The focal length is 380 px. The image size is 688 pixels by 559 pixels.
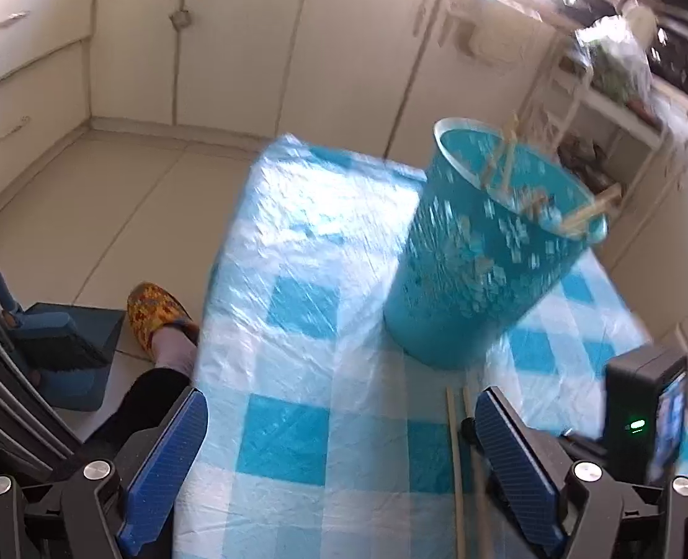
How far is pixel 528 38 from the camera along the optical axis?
766mm

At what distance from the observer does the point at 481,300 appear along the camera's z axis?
0.752ft

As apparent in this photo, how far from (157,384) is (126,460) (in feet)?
1.41

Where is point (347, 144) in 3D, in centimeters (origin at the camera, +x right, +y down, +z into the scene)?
(1.1, -44.3, 119.9)

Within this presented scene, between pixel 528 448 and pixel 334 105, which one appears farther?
pixel 334 105

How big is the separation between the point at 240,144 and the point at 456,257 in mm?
1169

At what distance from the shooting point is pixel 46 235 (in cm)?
79.5

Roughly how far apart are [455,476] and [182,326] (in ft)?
1.80

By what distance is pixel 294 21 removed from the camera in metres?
0.91

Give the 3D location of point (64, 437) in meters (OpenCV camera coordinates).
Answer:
(-0.362, 0.203, 0.365)

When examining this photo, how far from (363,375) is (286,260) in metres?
0.12

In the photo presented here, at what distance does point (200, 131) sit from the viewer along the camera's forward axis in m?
1.18

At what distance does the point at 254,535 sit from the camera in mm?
174

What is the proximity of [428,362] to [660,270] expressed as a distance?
96.2cm

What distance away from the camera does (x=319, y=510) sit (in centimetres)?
19.6

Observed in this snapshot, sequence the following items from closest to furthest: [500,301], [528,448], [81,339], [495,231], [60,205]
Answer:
[528,448] → [495,231] → [500,301] → [81,339] → [60,205]

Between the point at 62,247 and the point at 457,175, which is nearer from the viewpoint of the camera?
the point at 457,175

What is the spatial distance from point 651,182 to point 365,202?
1008 millimetres

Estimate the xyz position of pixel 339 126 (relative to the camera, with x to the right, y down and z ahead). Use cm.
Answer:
(-1.3, -49.0, 115.3)

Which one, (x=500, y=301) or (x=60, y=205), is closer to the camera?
(x=500, y=301)

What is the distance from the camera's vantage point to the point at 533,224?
180 millimetres

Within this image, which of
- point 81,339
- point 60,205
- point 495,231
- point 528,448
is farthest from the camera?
point 60,205

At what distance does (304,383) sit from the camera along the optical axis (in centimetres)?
25.6
